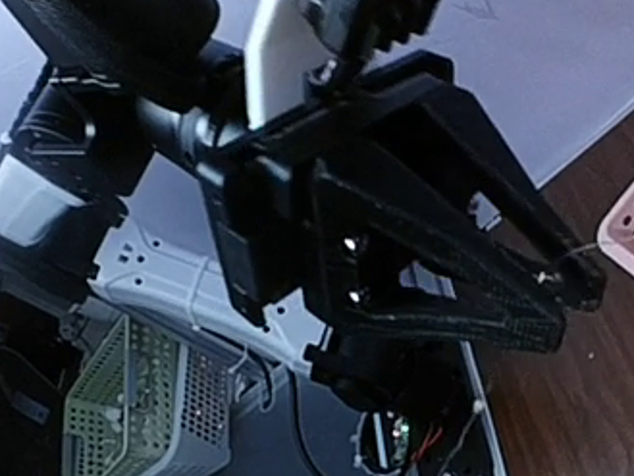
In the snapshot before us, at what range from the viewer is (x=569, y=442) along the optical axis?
1.469 ft

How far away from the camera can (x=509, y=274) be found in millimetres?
164

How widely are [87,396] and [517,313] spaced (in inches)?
37.26

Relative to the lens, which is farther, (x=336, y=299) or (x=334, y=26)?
(x=336, y=299)

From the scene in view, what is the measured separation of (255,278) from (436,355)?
0.410 m

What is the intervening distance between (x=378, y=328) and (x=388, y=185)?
0.051 meters

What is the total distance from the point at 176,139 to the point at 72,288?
0.325 meters

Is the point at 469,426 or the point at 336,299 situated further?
the point at 469,426

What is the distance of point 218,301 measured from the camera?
1.657 ft

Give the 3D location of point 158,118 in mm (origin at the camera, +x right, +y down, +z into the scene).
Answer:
(-64, -48, 257)

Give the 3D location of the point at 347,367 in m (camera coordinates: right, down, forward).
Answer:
(0.023, 0.098, 0.488)

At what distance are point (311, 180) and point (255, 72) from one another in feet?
0.125

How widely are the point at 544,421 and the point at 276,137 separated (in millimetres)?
387

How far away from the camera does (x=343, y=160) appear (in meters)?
0.177

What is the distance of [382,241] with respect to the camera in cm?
19.3

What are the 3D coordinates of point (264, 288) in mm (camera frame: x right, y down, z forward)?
(-16, 16, 206)

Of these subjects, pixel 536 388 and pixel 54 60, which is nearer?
pixel 54 60

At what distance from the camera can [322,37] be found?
166 millimetres

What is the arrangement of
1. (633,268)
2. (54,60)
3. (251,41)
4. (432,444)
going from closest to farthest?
(251,41)
(54,60)
(633,268)
(432,444)

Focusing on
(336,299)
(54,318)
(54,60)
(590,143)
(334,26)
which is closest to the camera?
(334,26)

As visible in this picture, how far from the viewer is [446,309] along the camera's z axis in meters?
0.190

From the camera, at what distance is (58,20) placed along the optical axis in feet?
0.669

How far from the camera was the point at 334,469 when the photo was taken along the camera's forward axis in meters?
0.641
